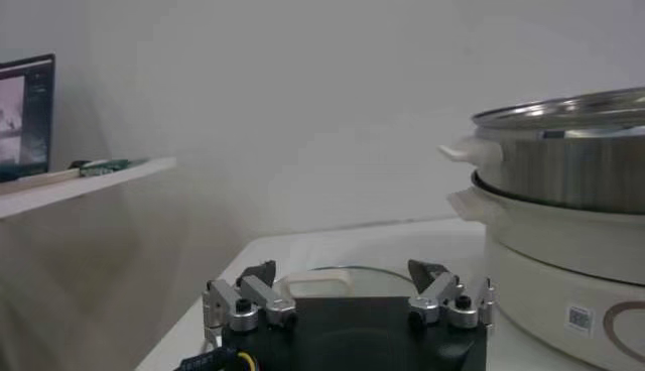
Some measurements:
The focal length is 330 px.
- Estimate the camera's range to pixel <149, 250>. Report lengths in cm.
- 79.7 centimetres.
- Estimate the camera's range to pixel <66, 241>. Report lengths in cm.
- 82.1 centimetres.
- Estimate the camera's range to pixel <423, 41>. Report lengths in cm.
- 61.5 centimetres.
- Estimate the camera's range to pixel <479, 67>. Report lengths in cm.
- 61.2 centimetres.
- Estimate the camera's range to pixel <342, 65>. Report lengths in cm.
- 64.4 centimetres.
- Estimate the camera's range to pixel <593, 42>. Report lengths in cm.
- 57.7 centimetres.
